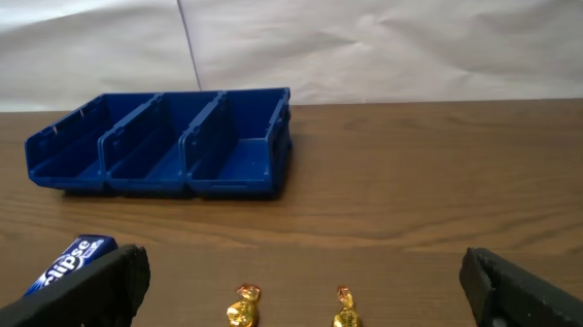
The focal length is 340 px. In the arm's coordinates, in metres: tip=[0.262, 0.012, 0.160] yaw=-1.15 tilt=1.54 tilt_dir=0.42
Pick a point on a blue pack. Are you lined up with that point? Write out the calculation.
Blue pack: pixel (68, 260)
Where the gripper would land, going straight down: below the image
Error right in the image ≈ -0.230 m
Error up in the image ≈ 0.134 m
Image right, in the arm's axes = (cos(yaw), sin(yaw)) = (cos(-1.15), sin(-1.15)) = (0.408, -0.913)
Image up, in the arm's axes = (-sin(yaw), cos(yaw)) = (0.913, 0.408)
Move = error right × image right + error up × image up = -0.230 × (0.408, -0.913) + 0.134 × (0.913, 0.408) = (0.029, 0.265) m
Goal = tip + move = (0.262, 0.012) + (0.029, 0.265) = (0.291, 0.277) m
Length of the move = √(0.029² + 0.265²) = 0.267 m
Lined up (within 0.02 m)? 0.267 ≥ 0.02, so no
